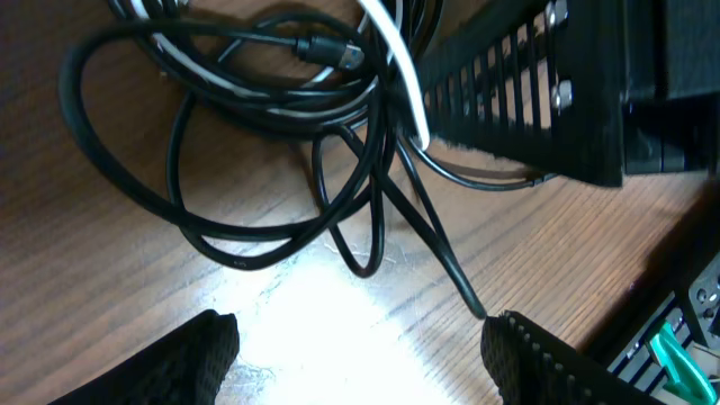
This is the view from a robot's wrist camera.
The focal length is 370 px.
1. Need to know how long the black usb plug is before moving on. Give it in centimeters.
3.1 cm.
2. From this vantage point, how far off is the black usb plug, in centimeters?
16.4 cm.
